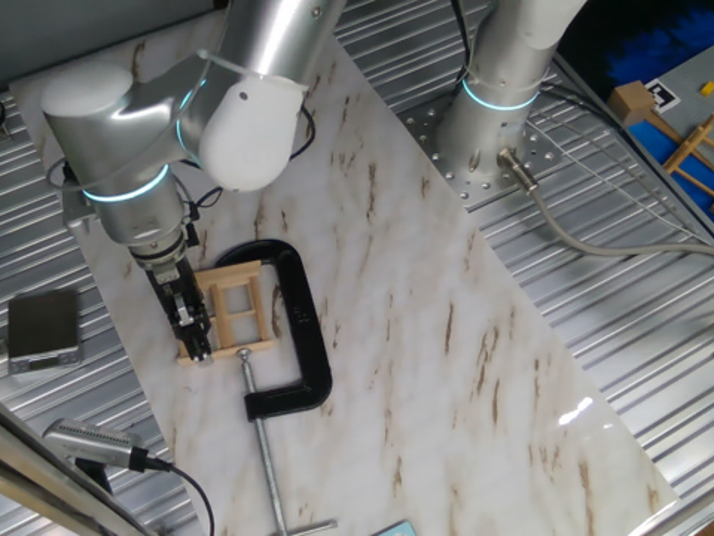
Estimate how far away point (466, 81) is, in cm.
108.7
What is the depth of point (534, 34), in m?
0.94
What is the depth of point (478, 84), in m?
1.06
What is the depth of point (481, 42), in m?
1.01
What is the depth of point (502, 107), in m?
1.07
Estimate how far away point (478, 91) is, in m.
1.07
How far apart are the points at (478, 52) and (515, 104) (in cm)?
10.6
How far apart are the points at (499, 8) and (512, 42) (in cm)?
5.0
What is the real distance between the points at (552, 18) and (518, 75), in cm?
11.0
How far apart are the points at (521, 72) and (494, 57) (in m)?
0.05
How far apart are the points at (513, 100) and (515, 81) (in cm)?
4.3
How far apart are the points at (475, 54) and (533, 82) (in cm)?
9.8
